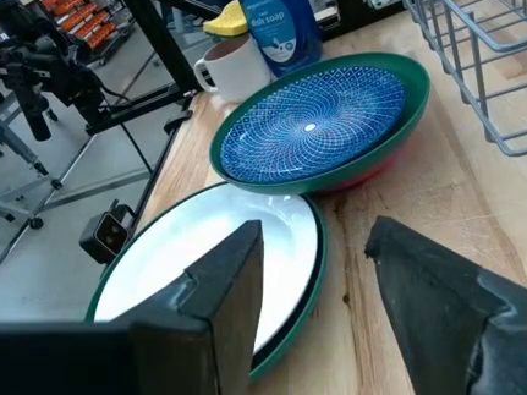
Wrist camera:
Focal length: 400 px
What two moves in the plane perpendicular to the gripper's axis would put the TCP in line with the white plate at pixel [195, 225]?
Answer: left by 11.1 centimetres, then down by 15.8 centimetres
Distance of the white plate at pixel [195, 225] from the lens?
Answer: 44.9 centimetres
